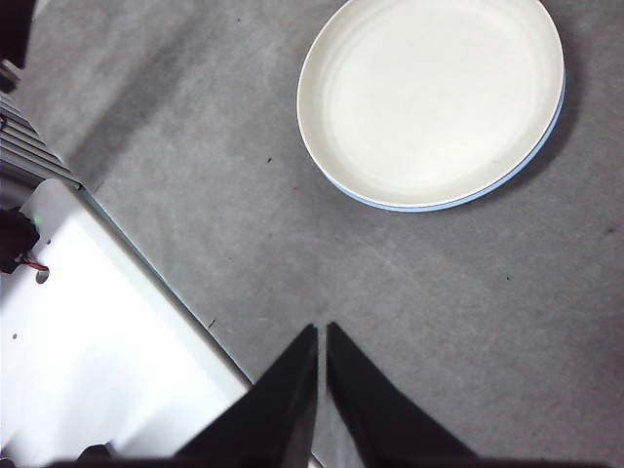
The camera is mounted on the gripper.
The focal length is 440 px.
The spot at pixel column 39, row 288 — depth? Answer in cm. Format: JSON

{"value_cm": 46.5}

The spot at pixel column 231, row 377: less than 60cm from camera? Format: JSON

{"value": true}

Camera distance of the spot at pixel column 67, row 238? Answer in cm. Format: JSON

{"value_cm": 47.0}

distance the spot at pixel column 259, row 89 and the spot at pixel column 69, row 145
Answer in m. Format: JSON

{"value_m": 0.249}

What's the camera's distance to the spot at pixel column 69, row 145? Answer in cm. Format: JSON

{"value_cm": 51.7}

